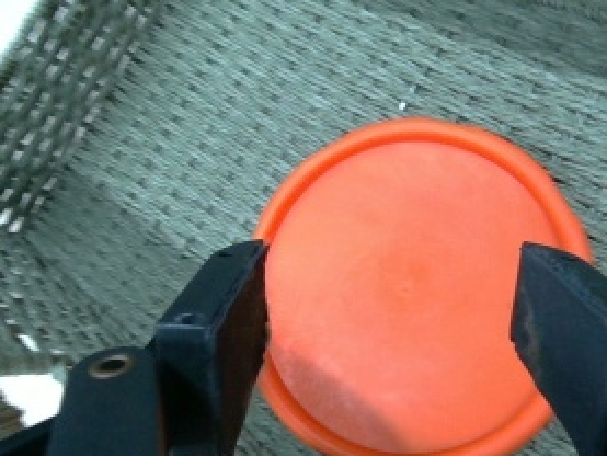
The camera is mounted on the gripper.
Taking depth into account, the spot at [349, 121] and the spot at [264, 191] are 2.3 in apart.
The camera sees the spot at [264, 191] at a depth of 10.1 in.
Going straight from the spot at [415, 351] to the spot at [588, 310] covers 4.9 in.
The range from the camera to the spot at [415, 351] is 7.5 in.
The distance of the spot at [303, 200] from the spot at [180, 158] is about 3.9 in.
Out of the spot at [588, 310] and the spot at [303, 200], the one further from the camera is the spot at [303, 200].
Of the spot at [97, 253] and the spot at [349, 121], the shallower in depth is the spot at [349, 121].
